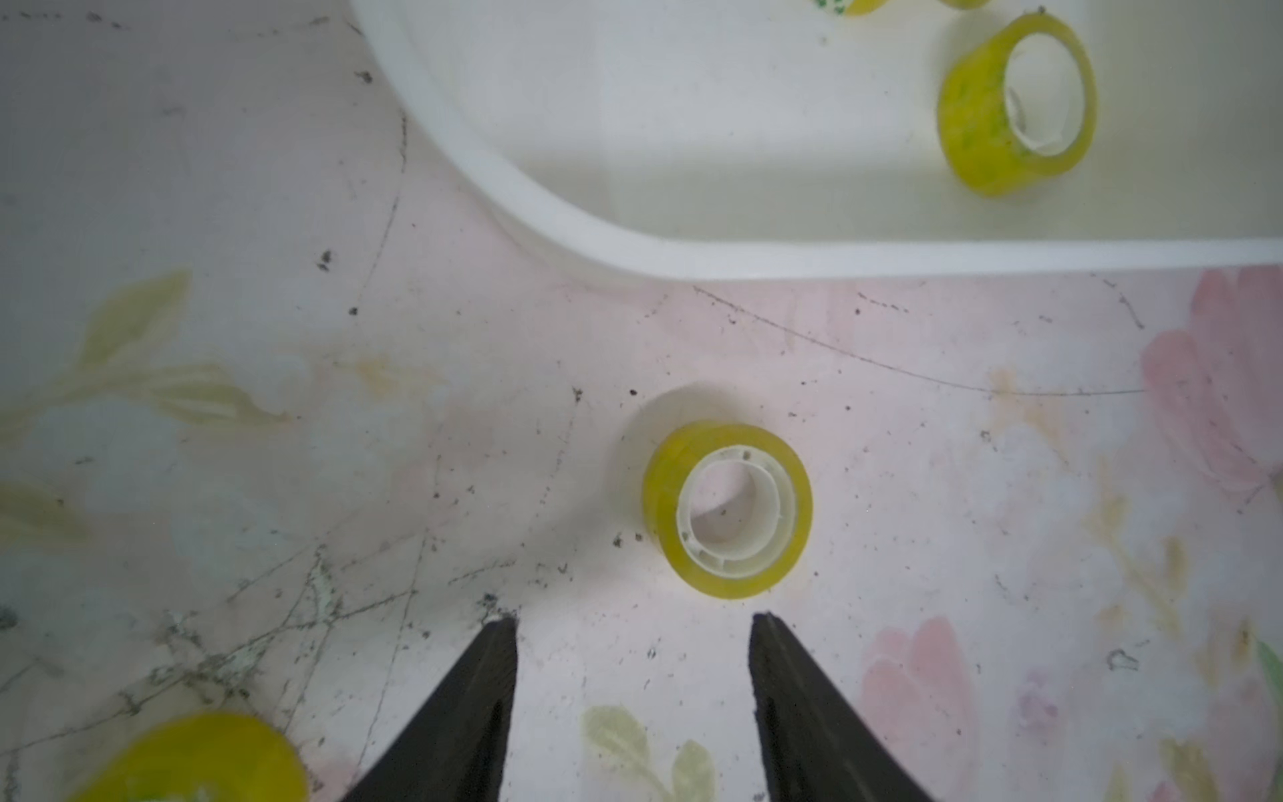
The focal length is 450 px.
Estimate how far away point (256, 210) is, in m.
0.112
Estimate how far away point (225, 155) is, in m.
0.110
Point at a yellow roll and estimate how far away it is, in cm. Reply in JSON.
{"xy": [732, 569], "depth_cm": 12.6}
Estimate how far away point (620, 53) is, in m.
0.130
